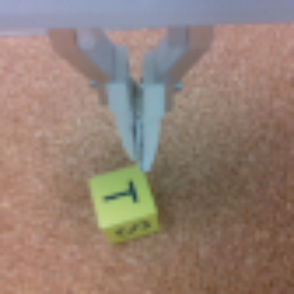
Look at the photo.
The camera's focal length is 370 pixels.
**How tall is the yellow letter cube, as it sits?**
0.035 m

